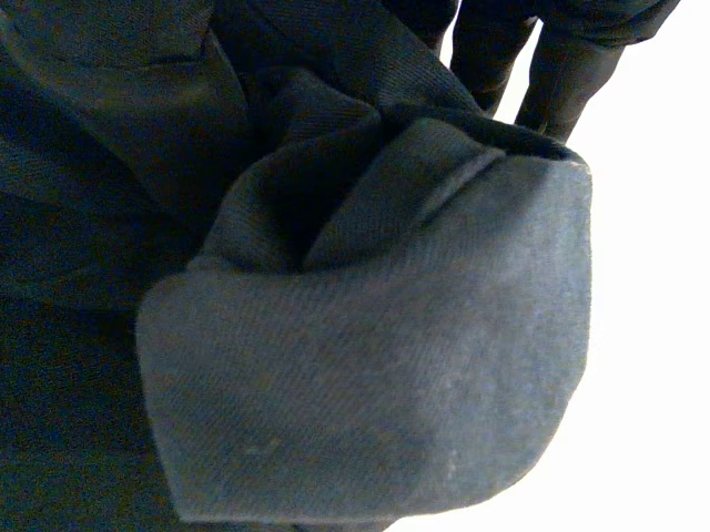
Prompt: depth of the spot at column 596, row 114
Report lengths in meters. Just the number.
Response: 0.627

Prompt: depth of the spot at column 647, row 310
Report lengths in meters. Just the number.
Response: 0.568

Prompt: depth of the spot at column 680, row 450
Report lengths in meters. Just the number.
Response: 0.532

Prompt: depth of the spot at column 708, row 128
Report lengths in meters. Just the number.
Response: 0.629

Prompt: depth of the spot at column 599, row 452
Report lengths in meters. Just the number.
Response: 0.528

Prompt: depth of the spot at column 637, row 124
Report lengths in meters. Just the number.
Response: 0.626

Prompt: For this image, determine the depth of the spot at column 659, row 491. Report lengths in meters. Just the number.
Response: 0.521

